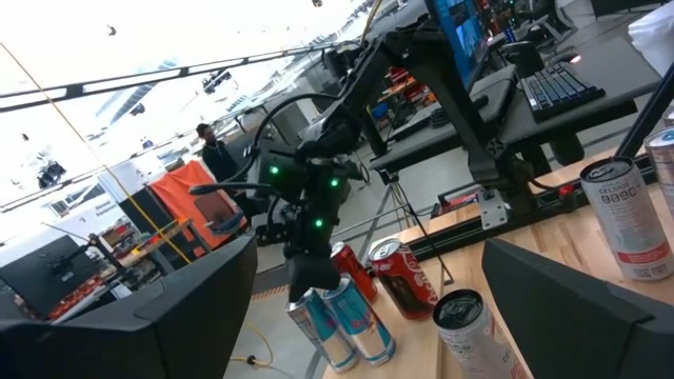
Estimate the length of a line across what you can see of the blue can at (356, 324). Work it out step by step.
Physical span ≈ 4.8 cm
Edges: (346, 332), (374, 312)
Span in pixels = √((374 − 346)² + (332 − 312)²) = 34 px
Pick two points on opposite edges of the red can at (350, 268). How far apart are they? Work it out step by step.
Physical span ≈ 12.8 cm
Edges: (334, 244), (372, 301)
Span in pixels = √((372 − 334)² + (301 − 244)²) = 69 px
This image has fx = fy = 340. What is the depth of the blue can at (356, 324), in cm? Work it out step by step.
Depth = focal length × physical span / span in pixels = 340 × 4.8 / 34 = 48.0 cm
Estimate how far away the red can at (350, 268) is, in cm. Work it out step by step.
Depth = focal length × physical span / span in pixels = 340 × 12.8 / 69 = 63.1 cm
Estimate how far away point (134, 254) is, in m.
3.748
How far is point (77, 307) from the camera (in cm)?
260.3
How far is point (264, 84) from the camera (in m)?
5.146
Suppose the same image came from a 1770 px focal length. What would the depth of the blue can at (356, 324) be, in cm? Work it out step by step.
Depth = focal length × physical span / span in pixels = 1770 × 4.8 / 34 = 249.9 cm
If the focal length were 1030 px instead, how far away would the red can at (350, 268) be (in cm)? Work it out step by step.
Depth = focal length × physical span / span in pixels = 1030 × 12.8 / 69 = 191.1 cm
